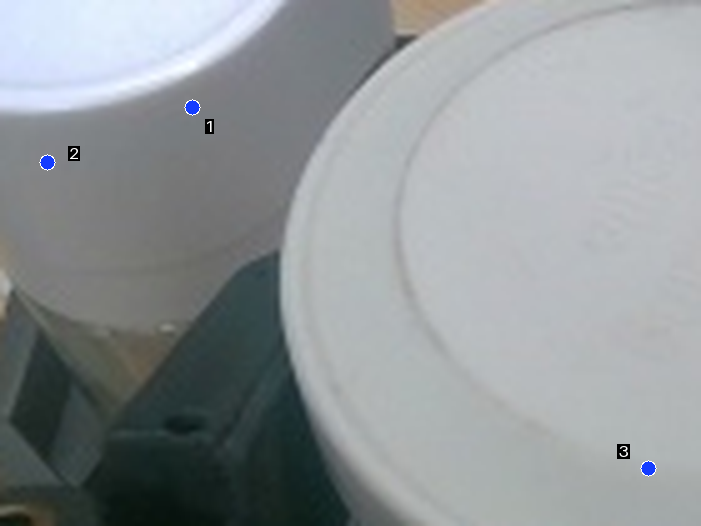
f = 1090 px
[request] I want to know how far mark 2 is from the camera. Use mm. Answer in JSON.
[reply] {"value_mm": 144}
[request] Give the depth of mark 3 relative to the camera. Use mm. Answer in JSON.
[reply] {"value_mm": 62}
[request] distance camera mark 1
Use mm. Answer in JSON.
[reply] {"value_mm": 141}
